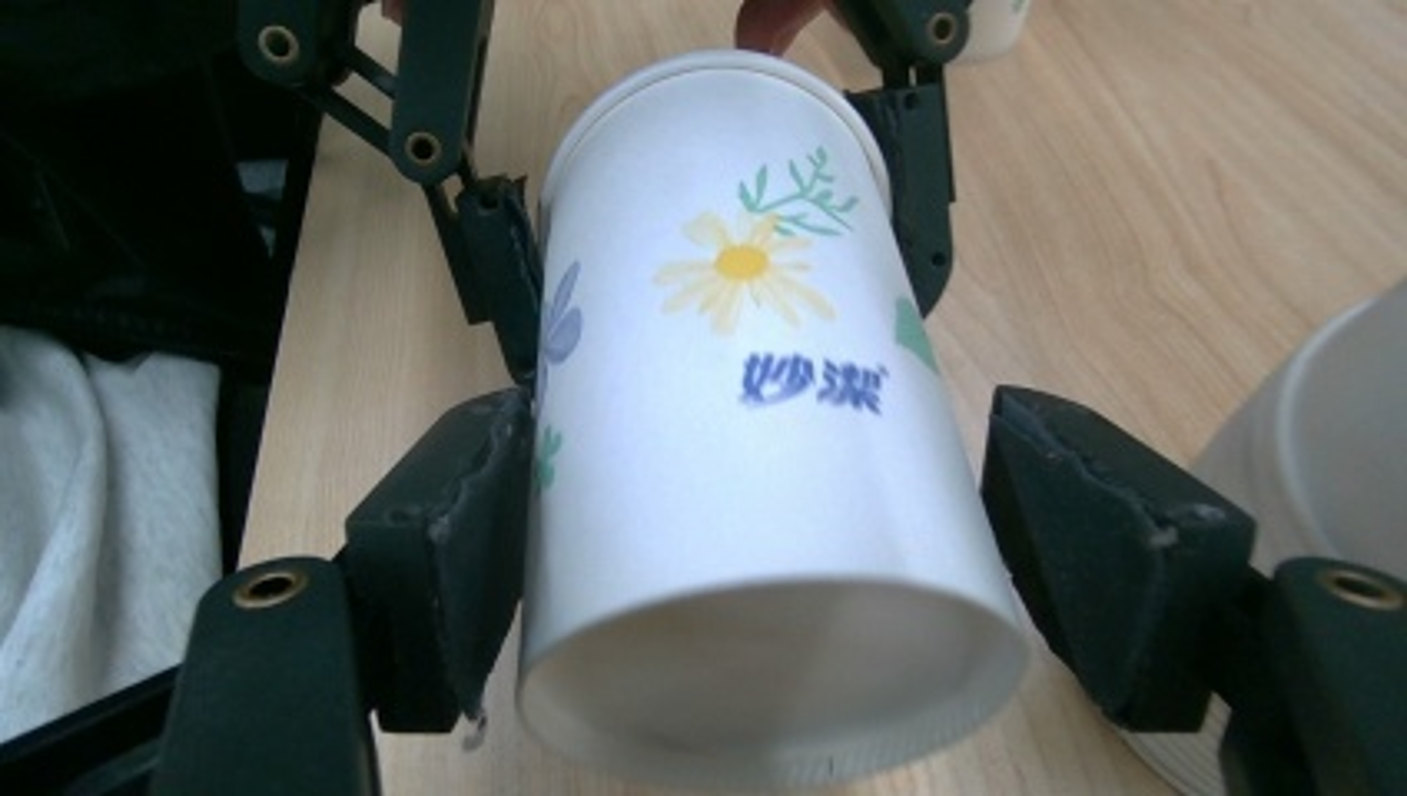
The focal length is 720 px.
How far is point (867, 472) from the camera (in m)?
0.07
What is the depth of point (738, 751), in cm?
9.9
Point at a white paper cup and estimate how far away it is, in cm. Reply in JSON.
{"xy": [851, 565], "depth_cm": 6.5}
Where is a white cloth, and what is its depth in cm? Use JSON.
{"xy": [111, 505], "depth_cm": 24.5}
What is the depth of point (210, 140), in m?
0.34
